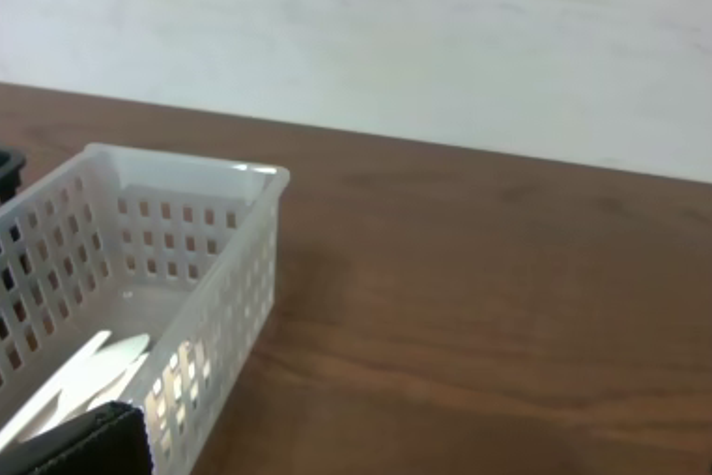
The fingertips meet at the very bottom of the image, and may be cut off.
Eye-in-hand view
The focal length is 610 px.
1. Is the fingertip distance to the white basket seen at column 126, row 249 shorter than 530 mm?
yep
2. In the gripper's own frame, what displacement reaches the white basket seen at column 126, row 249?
left 186 mm / down 90 mm / forward 261 mm
